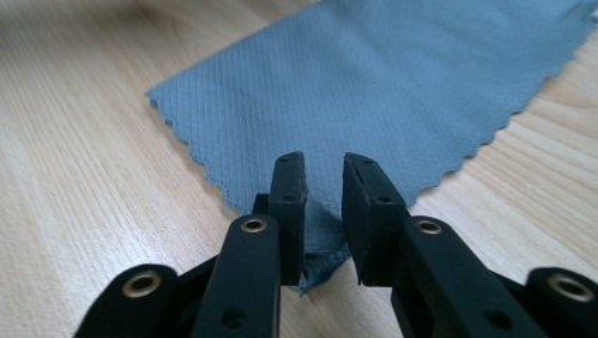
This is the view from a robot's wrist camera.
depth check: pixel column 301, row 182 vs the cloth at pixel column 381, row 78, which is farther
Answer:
The cloth at pixel column 381, row 78
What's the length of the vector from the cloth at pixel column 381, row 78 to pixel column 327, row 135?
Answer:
4.9 cm
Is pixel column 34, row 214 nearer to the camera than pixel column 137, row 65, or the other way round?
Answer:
Pixel column 34, row 214
